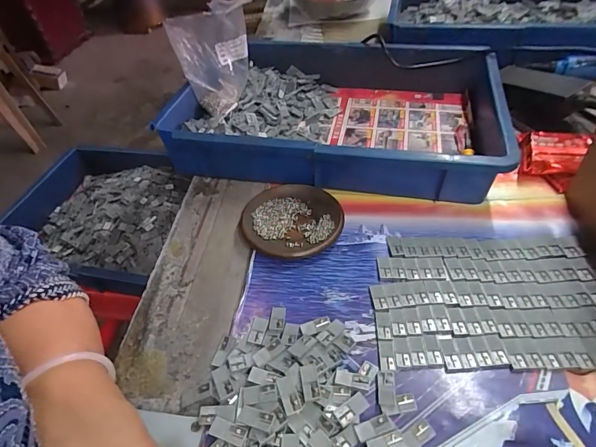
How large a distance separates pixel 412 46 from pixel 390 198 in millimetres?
281

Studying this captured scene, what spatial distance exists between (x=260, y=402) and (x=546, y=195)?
40.1 cm

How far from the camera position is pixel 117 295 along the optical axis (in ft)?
2.01

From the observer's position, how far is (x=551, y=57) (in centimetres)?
61.2

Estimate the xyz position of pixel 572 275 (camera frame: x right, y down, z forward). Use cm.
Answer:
(27.1, 5.1, 38.0)

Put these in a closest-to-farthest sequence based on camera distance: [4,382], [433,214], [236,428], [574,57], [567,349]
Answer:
[4,382] → [236,428] → [567,349] → [433,214] → [574,57]

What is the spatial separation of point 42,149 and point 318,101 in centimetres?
181.3

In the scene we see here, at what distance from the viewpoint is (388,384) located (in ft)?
1.05

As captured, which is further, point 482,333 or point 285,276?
point 285,276

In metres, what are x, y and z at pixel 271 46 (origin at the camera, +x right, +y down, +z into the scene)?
(-0.044, -0.294, 0.642)

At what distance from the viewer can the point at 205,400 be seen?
31.7cm

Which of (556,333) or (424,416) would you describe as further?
(556,333)

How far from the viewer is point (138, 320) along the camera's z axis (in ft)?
1.24

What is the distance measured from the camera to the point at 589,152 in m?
0.41

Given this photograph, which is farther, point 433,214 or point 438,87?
point 438,87

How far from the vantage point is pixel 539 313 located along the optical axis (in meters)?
0.35

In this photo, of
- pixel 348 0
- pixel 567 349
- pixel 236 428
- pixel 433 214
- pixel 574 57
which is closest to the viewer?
pixel 236 428

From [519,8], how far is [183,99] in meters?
0.71

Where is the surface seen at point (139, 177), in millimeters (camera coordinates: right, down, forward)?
(-304, -88, 739)

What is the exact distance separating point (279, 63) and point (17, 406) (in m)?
0.60

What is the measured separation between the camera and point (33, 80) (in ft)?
7.68

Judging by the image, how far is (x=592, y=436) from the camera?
287mm

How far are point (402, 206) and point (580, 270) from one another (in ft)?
0.61
